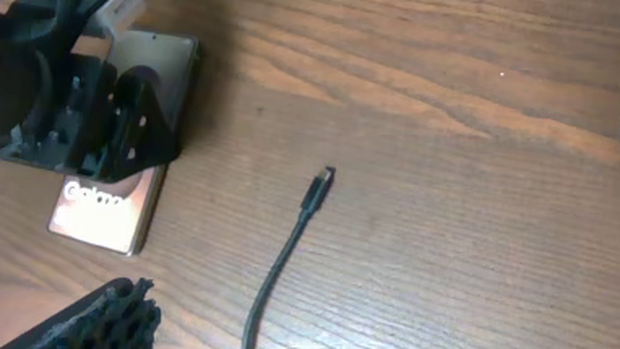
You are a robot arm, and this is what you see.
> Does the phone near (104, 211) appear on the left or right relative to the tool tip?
I'm going with left.
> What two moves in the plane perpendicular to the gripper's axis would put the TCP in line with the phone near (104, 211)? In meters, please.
You'd move 0.200 m left and 0.143 m down.
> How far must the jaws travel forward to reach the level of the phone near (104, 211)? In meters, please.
Close to 0.230 m.
